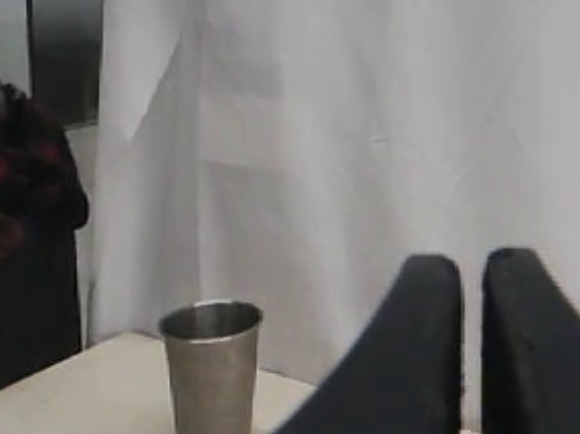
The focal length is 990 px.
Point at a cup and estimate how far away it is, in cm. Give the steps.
Location: (211, 384)
Opposite edges: (170, 387), (255, 387)
Size in the image = 255 - 170 = 85 px
Actual size ≈ 7.2 cm
Depth = focal length * actual size / size in the image = 990 * 7.2 / 85 = 83.9 cm
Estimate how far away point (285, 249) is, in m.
1.041
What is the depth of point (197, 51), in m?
1.068
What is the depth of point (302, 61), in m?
0.995
